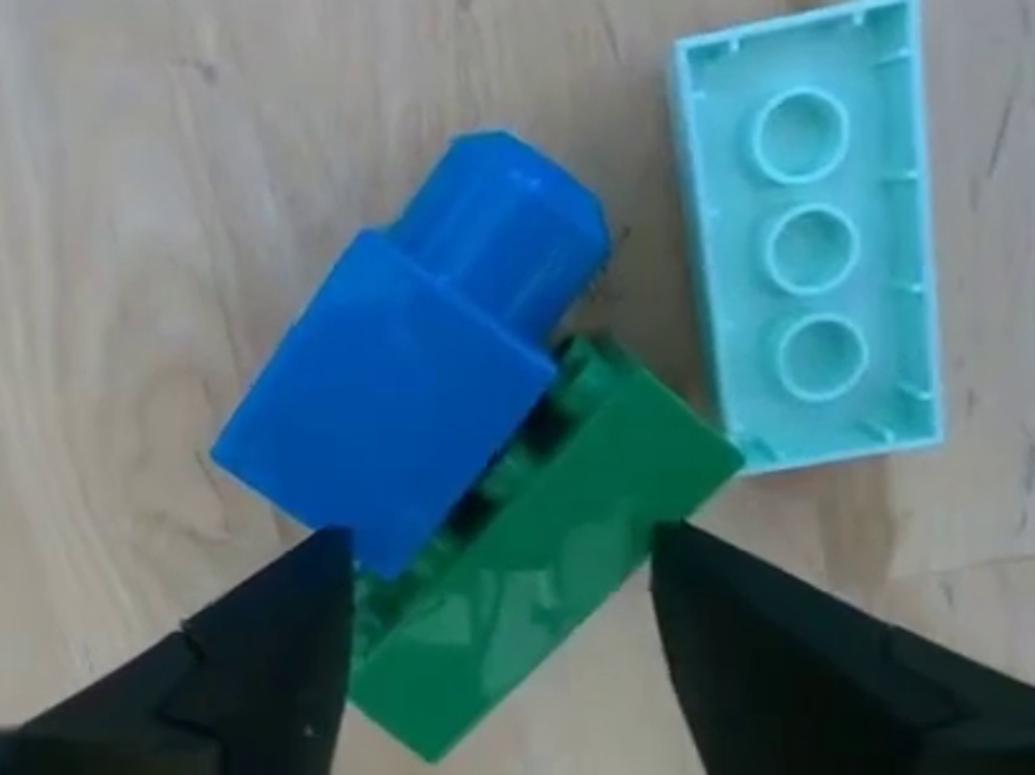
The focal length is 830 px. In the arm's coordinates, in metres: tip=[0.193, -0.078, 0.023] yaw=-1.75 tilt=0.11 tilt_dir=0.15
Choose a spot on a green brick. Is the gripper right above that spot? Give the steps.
Green brick: at (554, 554)
Going straight down, the gripper lands at: (495, 528)
Error right in the picture ≈ 0.008 m
Error up in the picture ≈ -0.004 m
Picture right, in the arm's axes = (cos(yaw), sin(yaw)) = (cos(-1.75), sin(-1.75)) = (-0.178, -0.984)
Picture up, in the arm's axes = (-sin(yaw), cos(yaw)) = (0.984, -0.178)
Move = error right × picture right + error up × picture up = 0.008 × (-0.178, -0.984) + (-0.004) × (0.984, -0.178) = (-0.005, -0.007) m
New position = tip + move = (0.193, -0.078) + (-0.005, -0.007) = (0.188, -0.085) m
Distance to move = √((-0.005)² + (-0.007)²) = 0.009 m
Lined up (within 0.02 m)? 0.009 < 0.02, so yes
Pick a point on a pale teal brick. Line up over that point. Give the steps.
Pale teal brick: at (804, 233)
Going straight down, the gripper lands at: (495, 528)
Error right in the picture ≈ 0.043 m
Error up in the picture ≈ 0.040 m
Picture right, in the arm's axes = (cos(yaw), sin(yaw)) = (cos(-1.75), sin(-1.75)) = (-0.178, -0.984)
Picture up, in the arm's axes = (-sin(yaw), cos(yaw)) = (0.984, -0.178)
Move = error right × picture right + error up × picture up = 0.043 × (-0.178, -0.984) + 0.040 × (0.984, -0.178) = (0.032, -0.049) m
New position = tip + move = (0.193, -0.078) + (0.032, -0.049) = (0.225, -0.127) m
Distance to move = √(0.032² + (-0.049)²) = 0.059 m
Lined up before moving (within 0.02 m)? 0.059 ≥ 0.02, so no
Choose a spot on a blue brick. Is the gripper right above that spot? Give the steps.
Blue brick: at (416, 358)
Going straight down, the gripper lands at: (495, 528)
Error right in the picture ≈ -0.011 m
Error up in the picture ≈ 0.025 m
Picture right, in the arm's axes = (cos(yaw), sin(yaw)) = (cos(-1.75), sin(-1.75)) = (-0.178, -0.984)
Picture up, in the arm's axes = (-sin(yaw), cos(yaw)) = (0.984, -0.178)
Move = error right × picture right + error up × picture up = -0.011 × (-0.178, -0.984) + 0.025 × (0.984, -0.178) = (0.027, 0.006) m
New position = tip + move = (0.193, -0.078) + (0.027, 0.006) = (0.220, -0.072) m
Distance to move = √(0.027² + 0.006²) = 0.028 m
Lined up (within 0.02 m)? 0.028 ≥ 0.02, so no
